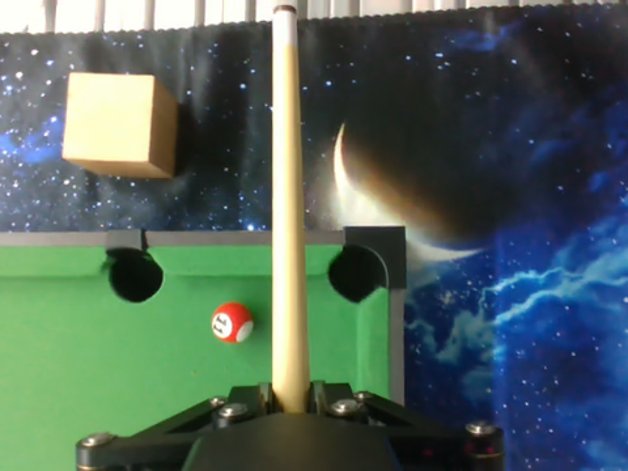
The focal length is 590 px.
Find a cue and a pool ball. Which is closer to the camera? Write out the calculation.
Cue: at (289, 319), depth ≈ 17.2 cm
Pool ball: at (232, 322), depth ≈ 35.1 cm
Comparison: 17.2 < 35.1
Closer: cue
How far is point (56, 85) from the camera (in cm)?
45.4
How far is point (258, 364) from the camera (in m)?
0.371
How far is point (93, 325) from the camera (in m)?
0.381
